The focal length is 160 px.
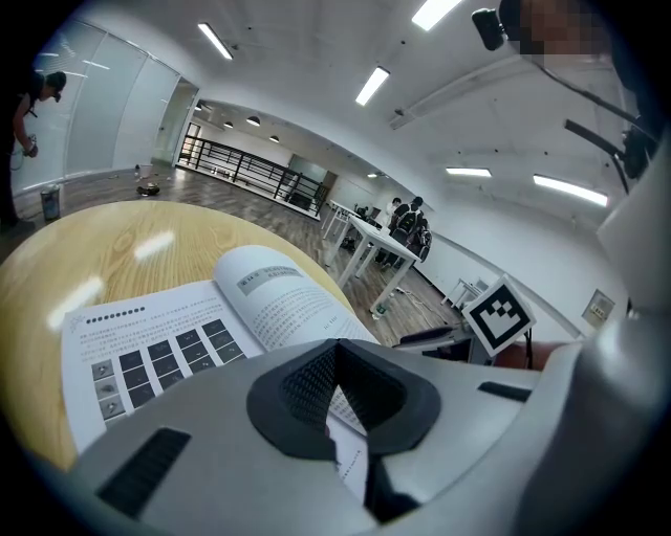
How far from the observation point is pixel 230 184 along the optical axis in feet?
12.072

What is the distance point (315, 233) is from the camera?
325.0cm

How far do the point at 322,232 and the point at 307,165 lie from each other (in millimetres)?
2689

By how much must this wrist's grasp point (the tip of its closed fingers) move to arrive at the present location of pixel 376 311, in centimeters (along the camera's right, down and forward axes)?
(41.7, 44.1, 151.6)

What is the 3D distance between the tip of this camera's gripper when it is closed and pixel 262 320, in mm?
88

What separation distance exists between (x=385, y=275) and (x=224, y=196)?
11.890ft

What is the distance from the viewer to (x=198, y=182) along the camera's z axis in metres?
2.673

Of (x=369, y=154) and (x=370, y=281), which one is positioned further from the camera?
(x=369, y=154)

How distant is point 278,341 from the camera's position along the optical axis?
5.40 inches

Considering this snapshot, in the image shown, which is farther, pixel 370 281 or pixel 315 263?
pixel 370 281

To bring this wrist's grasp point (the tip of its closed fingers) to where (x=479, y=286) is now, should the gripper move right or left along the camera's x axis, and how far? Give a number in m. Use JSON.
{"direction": "right", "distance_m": 3.638}

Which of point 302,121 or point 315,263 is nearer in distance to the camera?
point 315,263

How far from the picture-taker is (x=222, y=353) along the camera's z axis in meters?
0.107

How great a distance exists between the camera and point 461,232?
4.065 m

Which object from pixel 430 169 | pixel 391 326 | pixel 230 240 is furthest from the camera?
pixel 430 169

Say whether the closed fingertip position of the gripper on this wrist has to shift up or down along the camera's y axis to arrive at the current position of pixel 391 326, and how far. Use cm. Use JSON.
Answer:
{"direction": "down", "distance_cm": 62.3}

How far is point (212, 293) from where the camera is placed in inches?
5.85

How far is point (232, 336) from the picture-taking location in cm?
12.5

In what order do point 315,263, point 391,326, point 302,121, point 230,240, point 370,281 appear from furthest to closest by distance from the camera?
point 302,121 > point 370,281 > point 391,326 > point 315,263 > point 230,240

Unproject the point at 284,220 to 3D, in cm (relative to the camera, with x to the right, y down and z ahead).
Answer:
(-105.2, -90.6, 304.5)

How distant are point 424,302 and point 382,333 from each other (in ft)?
6.328

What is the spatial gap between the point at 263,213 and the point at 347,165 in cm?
325.8

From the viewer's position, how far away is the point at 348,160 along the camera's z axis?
447.6 centimetres

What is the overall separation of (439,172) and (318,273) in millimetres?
6096

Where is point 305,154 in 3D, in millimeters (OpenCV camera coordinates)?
(-959, -3407, 4244)

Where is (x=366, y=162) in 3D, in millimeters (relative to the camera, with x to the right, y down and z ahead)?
(846, -2952, 4063)

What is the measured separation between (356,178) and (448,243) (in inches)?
142.61
